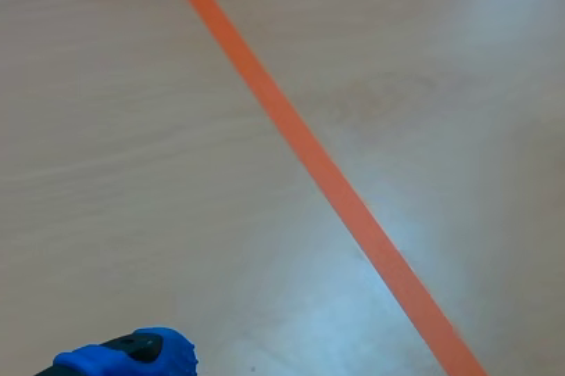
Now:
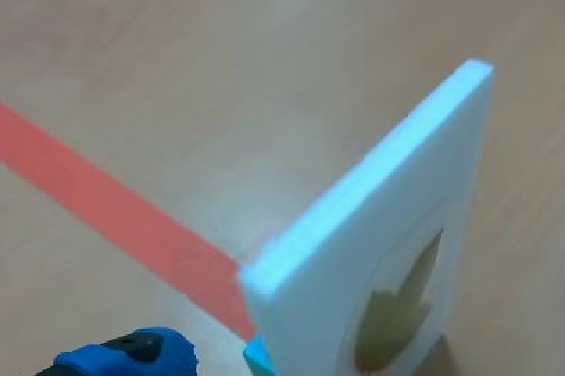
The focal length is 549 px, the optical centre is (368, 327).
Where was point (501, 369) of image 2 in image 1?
[522, 366]
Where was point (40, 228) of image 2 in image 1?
[318, 204]
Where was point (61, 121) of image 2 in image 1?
[343, 151]
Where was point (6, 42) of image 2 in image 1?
[325, 94]
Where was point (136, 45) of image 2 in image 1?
[394, 122]
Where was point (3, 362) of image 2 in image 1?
[285, 262]
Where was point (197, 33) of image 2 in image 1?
[429, 127]
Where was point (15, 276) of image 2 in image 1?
[300, 223]
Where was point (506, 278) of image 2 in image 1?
[544, 324]
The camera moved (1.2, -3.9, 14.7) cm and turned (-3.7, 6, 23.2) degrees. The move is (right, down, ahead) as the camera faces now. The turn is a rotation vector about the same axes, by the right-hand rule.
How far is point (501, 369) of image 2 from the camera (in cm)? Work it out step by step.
Match in image 1: (522, 366)
Lens distortion: small
Corrected for the turn = (522, 366) rotated by (3.7, -6, -23.2) degrees = (459, 280)
Shift in y = 280 − 369 = -89 px
Pixels from centre = 280 − 327 = -47 px
Depth = (focal length × move down − pixels from centre × move ahead) ÷ shift = (549 × (-3.9) − (-47) × 14.7) ÷ (-89) = (-2141.1 − (-690.9)) ÷ (-89) = -1450.2 ÷ (-89) = 16.3 cm
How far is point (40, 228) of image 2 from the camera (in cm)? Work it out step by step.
Match in image 1: (318, 204)
Lens distortion: small
Corrected for the turn = (318, 204) rotated by (3.7, -6, -23.2) degrees = (206, 207)
Shift in x = 206 − 40 = 166 px
Pixels from centre = 206 − 368 = -162 px
Depth = (focal length × move right − pixels from centre × move ahead) ÷ shift = (549 × 1.2 − (-162) × 14.7) ÷ 166 = (658.8 − (-2381.4)) ÷ 166 = 3040.2 ÷ 166 = 18.3 cm
